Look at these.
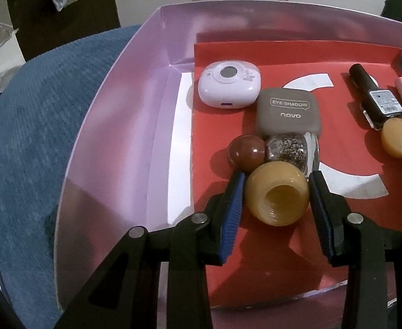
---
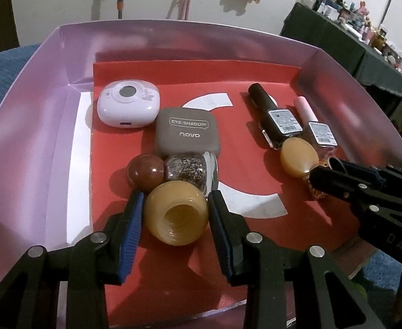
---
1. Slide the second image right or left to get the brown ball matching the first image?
right
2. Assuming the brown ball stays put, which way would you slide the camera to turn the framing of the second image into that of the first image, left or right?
left
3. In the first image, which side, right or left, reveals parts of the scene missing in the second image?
left
